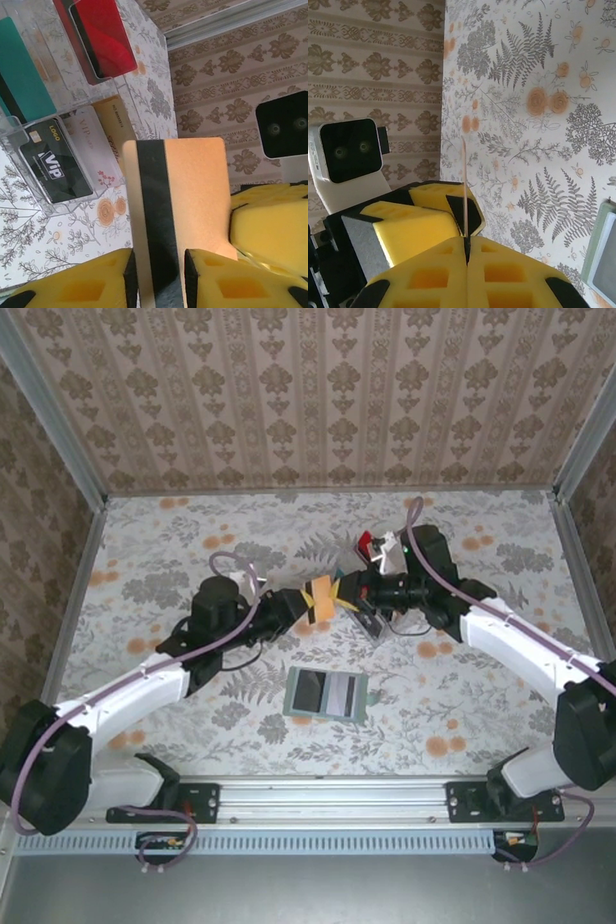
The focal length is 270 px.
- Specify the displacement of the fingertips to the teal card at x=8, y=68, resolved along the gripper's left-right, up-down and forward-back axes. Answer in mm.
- 135 mm left, 46 mm up, 179 mm forward.
